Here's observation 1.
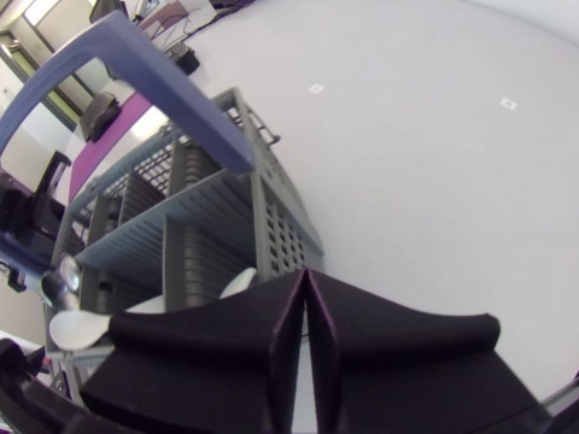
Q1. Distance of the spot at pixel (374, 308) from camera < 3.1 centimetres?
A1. nope

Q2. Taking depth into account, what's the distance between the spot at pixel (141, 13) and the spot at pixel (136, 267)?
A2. Just about 122.1 centimetres.

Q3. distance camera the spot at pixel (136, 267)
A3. Somewhere near 19.8 centimetres.

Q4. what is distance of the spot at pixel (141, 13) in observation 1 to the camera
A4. Roughly 81.5 centimetres.

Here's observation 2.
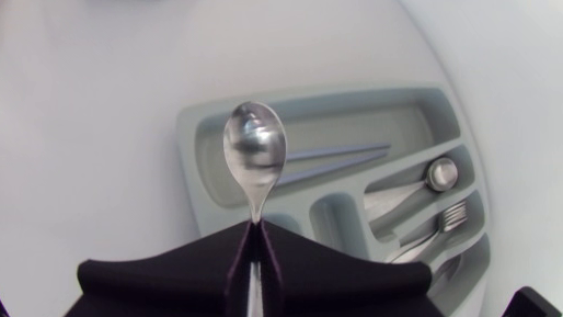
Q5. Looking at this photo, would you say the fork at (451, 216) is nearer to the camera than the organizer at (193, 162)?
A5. nope

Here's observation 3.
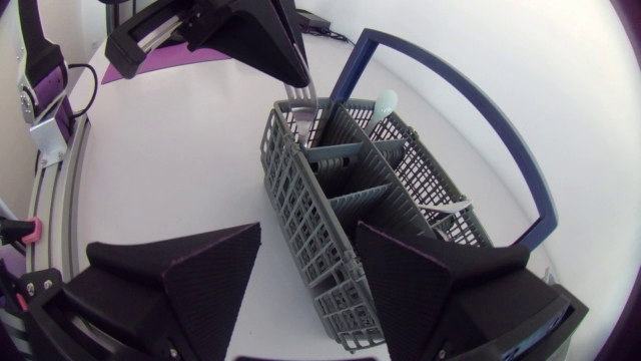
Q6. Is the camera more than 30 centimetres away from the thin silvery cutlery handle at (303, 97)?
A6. nope

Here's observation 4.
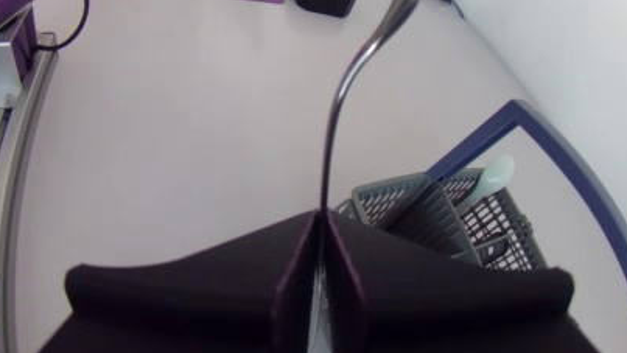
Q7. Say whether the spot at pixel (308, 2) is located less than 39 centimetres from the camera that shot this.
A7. nope

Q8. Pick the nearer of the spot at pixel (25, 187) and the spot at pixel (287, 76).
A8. The spot at pixel (25, 187) is closer.

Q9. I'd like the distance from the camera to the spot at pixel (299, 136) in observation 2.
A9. Roughly 24.4 centimetres.

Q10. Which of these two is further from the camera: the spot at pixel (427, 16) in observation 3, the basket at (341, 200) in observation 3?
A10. That would be the spot at pixel (427, 16) in observation 3.

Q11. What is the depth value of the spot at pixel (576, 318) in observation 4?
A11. It's roughly 36.5 centimetres from the lens.

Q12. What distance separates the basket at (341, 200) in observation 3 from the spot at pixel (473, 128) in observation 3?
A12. Roughly 62.0 centimetres.

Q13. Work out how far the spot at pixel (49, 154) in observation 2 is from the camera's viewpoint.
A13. Approximately 14.8 centimetres.

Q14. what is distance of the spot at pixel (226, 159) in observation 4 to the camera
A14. Roughly 34.2 centimetres.

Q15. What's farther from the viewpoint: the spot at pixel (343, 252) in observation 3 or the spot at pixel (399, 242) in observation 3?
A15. The spot at pixel (343, 252) in observation 3 is deeper.

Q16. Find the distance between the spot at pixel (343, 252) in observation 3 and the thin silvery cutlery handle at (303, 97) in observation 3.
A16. They're about 11.2 centimetres apart.

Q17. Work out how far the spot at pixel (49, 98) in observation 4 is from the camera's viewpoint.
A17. Looks like 29.8 centimetres.

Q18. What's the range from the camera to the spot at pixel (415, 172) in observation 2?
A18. Somewhere near 29.2 centimetres.

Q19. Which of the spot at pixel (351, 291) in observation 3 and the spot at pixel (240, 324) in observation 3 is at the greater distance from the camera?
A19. The spot at pixel (240, 324) in observation 3 is further.

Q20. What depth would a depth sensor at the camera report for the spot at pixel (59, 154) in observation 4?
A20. About 27.5 centimetres from the camera.

